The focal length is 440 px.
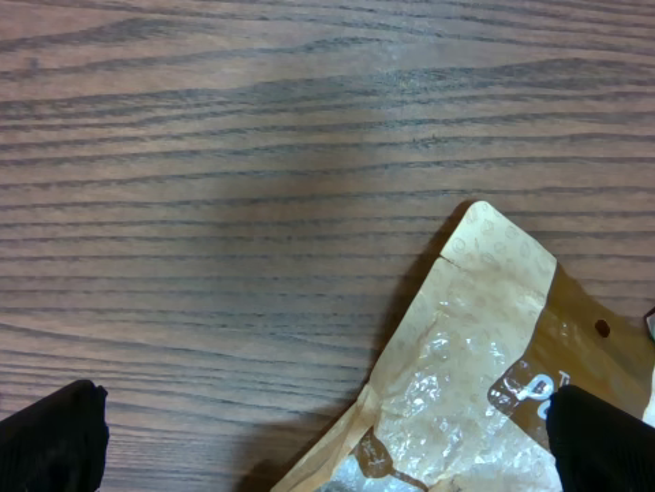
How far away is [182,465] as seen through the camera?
0.206m

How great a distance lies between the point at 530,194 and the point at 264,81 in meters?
0.112

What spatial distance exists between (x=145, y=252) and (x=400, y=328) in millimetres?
106

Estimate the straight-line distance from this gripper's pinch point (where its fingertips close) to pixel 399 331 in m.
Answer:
0.078

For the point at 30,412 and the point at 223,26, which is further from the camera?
the point at 223,26

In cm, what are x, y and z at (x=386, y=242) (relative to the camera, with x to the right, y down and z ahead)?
(2.4, -0.1, 17.9)

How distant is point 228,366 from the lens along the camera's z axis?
0.193 meters

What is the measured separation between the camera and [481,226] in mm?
163

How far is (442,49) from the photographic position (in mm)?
161

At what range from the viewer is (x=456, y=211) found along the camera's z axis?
0.576ft

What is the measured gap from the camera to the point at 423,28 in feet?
0.523

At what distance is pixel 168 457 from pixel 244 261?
0.102 m

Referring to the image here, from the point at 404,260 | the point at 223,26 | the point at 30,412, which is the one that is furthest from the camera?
the point at 404,260

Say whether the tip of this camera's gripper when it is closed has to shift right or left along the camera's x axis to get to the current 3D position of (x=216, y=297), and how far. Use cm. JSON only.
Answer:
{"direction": "left", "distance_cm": 4.8}

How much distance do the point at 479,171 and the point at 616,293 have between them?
0.080m

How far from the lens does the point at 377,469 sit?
0.590 feet

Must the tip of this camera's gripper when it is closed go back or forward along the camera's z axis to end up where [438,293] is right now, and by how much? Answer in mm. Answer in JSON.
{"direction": "forward", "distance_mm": 65}

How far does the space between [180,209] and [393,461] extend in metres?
0.131

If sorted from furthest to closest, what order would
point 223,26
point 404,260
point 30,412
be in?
point 404,260 > point 223,26 > point 30,412

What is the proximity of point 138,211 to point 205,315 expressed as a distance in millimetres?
50

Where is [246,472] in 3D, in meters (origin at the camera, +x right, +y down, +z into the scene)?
(-0.038, 0.105, 0.206)

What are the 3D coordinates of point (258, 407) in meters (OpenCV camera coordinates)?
(-0.031, 0.072, 0.198)

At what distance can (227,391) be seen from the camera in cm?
19.6

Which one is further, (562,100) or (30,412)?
(562,100)

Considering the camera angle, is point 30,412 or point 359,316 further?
point 359,316

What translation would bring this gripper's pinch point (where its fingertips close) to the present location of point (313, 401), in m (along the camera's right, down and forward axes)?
(-0.008, 0.034, 0.102)

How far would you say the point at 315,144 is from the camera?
170mm
